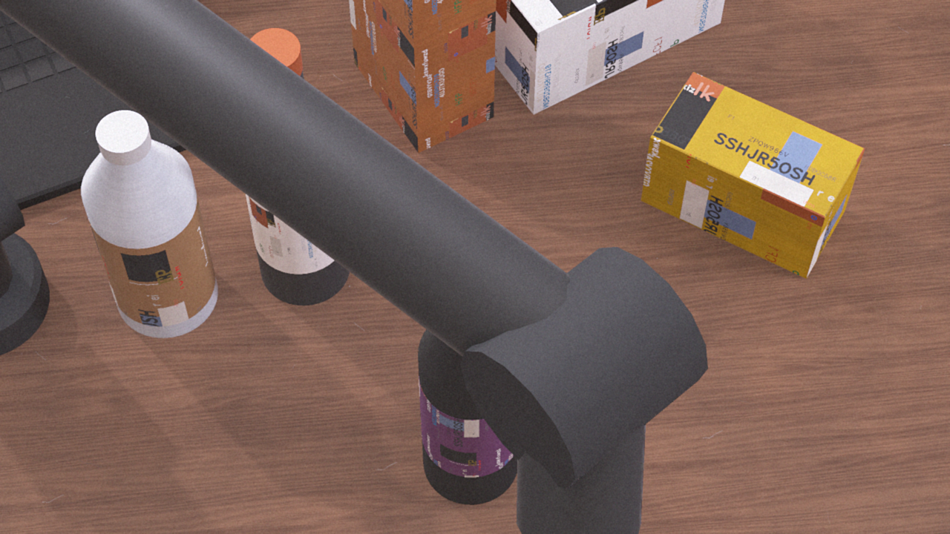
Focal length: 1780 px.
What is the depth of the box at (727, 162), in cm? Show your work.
True size ≈ 13.6 cm
Opposite edges: (656, 129), (841, 216)
Size in the image = √((841 - 656)² + (216 - 129)²) = 204 px
Distance = focal length · true size / size in the image = 1780 · 13.6 / 204 = 118.7 cm
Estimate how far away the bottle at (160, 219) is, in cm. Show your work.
True size ≈ 6.6 cm
Opposite edges: (95, 240), (199, 207)
Size in the image = √((199 - 95)² + (240 - 207)²) = 109 px
Distance = focal length · true size / size in the image = 1780 · 6.6 / 109 = 107.8 cm
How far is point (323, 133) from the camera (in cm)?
68.0
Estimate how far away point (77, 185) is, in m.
1.220
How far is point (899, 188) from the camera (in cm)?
122.8
